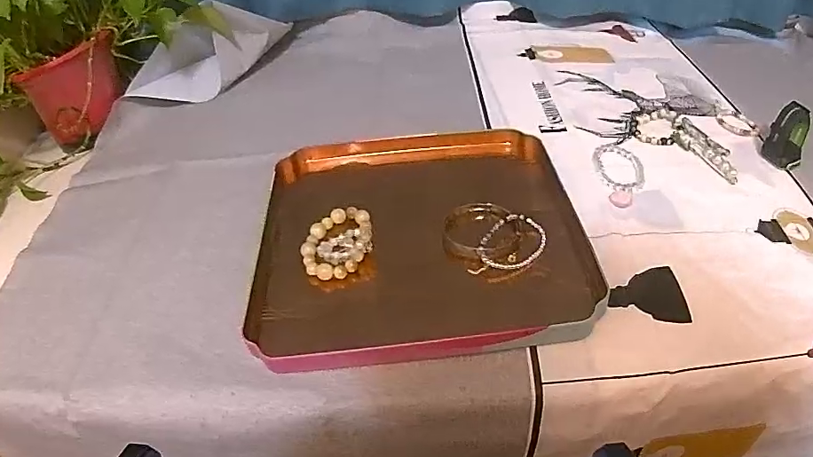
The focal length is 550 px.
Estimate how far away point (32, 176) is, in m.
0.634
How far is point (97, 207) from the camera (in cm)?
54.1
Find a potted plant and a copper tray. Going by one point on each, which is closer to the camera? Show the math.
Potted plant: pixel (61, 65), depth ≈ 55.0 cm
Copper tray: pixel (292, 349), depth ≈ 36.8 cm
Depths: 36.8 < 55.0
Answer: copper tray
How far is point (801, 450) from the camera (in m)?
0.360
